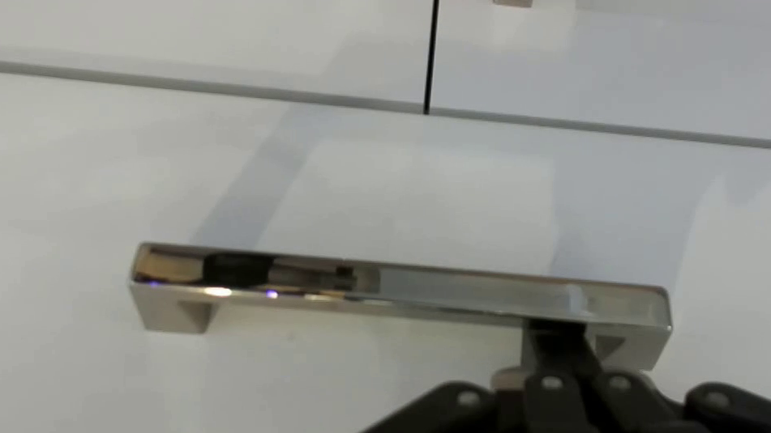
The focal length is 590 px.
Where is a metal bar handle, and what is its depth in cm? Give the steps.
Location: (421, 289)
Edges: (129, 285), (671, 327)
Size in pixels = sqrt((671 - 129)^2 + (327 - 285)^2) = 544 px
Actual size ≈ 14.1 cm
Depth = focal length * actual size / size in pixels = 590 * 14.1 / 544 = 15.3 cm
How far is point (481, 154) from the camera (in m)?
0.21
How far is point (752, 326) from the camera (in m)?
0.19
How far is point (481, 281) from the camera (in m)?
0.16
